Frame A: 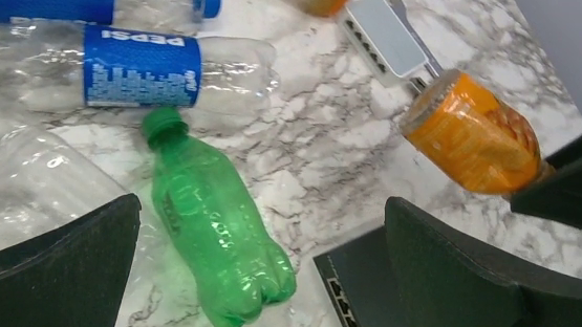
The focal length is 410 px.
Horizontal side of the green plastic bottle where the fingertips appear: right
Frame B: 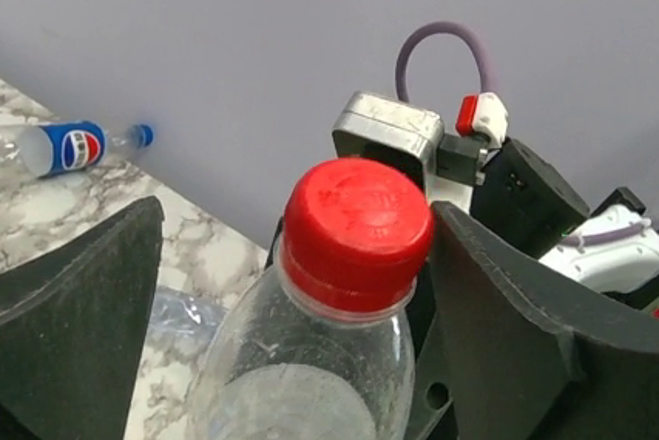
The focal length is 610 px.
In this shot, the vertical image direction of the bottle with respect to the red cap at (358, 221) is down.
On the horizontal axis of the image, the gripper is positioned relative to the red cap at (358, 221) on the left.
